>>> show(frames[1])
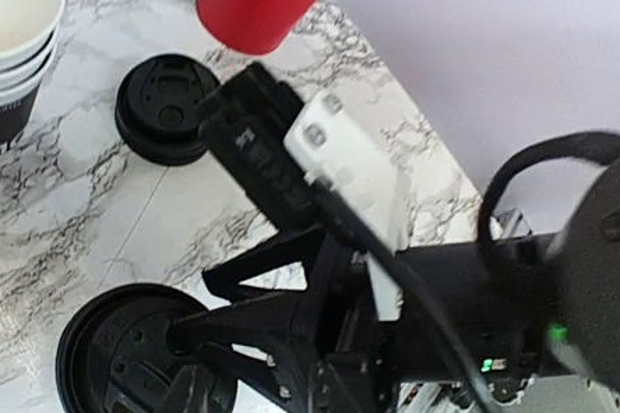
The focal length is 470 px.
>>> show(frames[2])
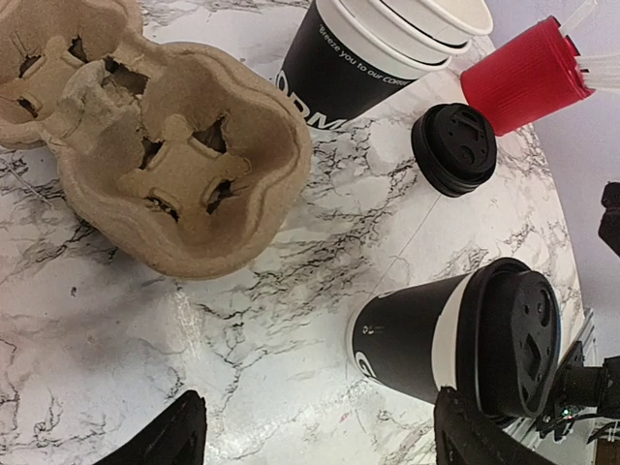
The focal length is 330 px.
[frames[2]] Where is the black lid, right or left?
Right.

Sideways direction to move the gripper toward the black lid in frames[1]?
Left.

